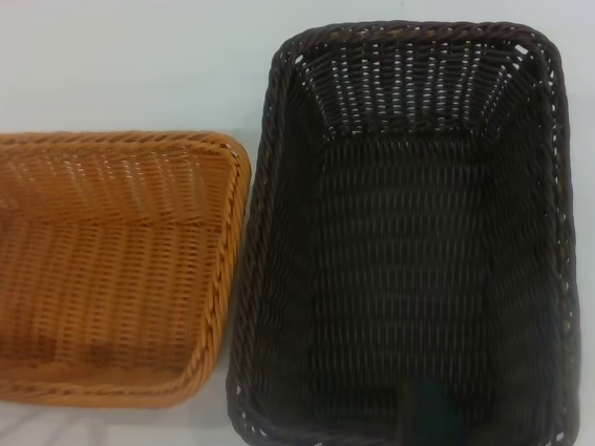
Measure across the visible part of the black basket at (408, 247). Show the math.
True size ≈ 20.0 cm
Edge pixels: (246, 242), (573, 251)
Size in the image = √((573 − 246)² + (251 − 242)²) = 327 px
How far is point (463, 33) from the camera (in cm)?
45.4
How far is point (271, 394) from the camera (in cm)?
39.7
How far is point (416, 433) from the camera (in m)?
0.098
